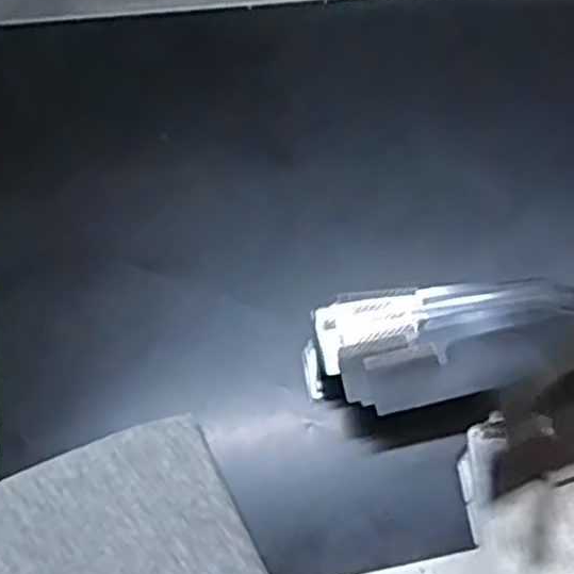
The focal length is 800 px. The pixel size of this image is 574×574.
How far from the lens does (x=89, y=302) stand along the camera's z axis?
1.109 ft

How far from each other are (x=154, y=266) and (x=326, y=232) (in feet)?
0.240

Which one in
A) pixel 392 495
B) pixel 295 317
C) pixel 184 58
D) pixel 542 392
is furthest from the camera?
pixel 184 58

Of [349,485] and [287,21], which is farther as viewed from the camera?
[287,21]

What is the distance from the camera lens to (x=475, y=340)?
0.286 m

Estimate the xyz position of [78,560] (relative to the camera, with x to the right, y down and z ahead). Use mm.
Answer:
(-73, 97, 288)

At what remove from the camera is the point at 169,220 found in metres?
0.352

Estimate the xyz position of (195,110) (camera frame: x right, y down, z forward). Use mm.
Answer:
(-40, -80, 378)

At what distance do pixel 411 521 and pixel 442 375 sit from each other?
57 mm

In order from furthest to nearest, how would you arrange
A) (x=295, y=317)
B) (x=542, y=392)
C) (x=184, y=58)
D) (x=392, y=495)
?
1. (x=184, y=58)
2. (x=295, y=317)
3. (x=392, y=495)
4. (x=542, y=392)

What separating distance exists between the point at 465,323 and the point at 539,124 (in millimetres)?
131

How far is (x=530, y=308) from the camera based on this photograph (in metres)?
0.285

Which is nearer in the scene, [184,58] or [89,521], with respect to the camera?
[89,521]

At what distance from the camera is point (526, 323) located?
0.283 metres

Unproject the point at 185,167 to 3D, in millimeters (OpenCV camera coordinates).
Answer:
(-43, -52, 363)

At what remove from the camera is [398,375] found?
0.286m

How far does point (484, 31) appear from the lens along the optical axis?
394mm

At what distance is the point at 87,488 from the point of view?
11.62 inches

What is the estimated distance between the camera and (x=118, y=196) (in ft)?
1.175

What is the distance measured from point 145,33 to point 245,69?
5.3cm

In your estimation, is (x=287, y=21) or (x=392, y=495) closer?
(x=392, y=495)

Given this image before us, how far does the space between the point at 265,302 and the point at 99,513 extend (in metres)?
0.103

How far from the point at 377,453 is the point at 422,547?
0.039 meters
